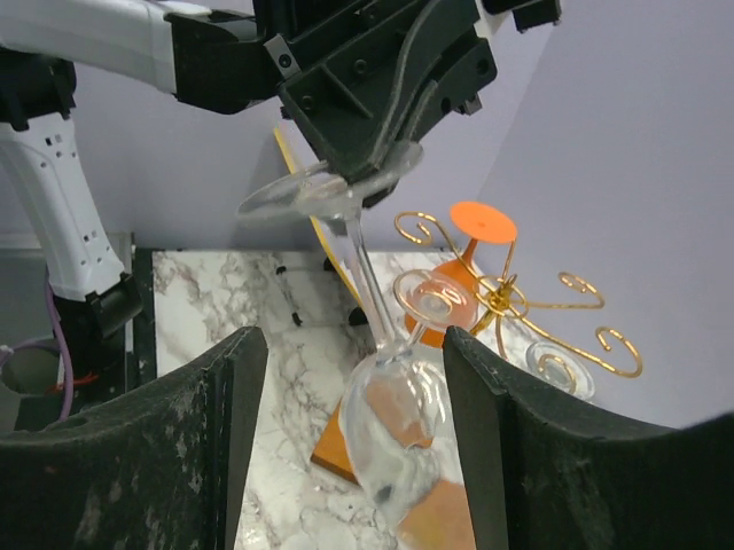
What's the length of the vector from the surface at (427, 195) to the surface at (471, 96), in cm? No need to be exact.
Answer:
79 centimeters
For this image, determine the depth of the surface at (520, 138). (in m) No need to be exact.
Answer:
0.95 meters
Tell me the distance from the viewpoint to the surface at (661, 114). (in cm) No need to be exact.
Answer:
68 centimeters
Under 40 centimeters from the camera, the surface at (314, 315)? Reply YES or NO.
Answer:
NO
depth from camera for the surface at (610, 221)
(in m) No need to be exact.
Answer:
0.77 meters
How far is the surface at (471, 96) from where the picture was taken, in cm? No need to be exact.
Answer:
24 centimeters
